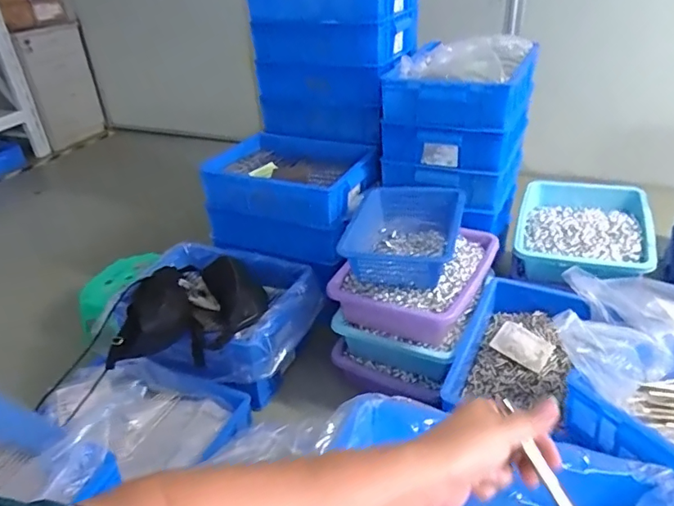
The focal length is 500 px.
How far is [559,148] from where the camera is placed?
2.199 meters

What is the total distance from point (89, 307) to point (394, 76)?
1014mm

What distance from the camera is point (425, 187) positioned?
1.233m

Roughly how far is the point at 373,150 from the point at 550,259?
510 mm

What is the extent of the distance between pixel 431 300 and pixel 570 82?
1547 millimetres

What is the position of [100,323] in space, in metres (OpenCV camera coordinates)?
(-0.567, 0.167, 1.176)

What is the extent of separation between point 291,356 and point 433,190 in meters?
0.534

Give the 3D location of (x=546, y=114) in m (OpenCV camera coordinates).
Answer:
(0.905, -0.601, 2.218)

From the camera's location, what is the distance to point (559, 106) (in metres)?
2.174

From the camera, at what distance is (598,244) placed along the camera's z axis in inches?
47.24

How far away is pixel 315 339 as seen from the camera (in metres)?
1.418

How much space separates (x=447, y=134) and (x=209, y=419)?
84.3cm

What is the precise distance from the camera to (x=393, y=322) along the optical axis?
1059 mm

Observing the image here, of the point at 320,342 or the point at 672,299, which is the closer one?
the point at 672,299

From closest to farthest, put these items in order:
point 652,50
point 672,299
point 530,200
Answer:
point 672,299
point 530,200
point 652,50

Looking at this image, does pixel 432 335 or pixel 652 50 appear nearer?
pixel 432 335

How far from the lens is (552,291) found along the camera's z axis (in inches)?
45.98

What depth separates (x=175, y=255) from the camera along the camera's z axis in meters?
1.370

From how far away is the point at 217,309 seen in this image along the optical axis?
1207 mm

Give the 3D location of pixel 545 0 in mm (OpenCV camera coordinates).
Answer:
(782, -948, 1924)

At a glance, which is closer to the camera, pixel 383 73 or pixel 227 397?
pixel 227 397

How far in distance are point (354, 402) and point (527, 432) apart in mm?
368

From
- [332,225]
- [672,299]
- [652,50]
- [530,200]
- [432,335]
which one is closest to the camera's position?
[672,299]
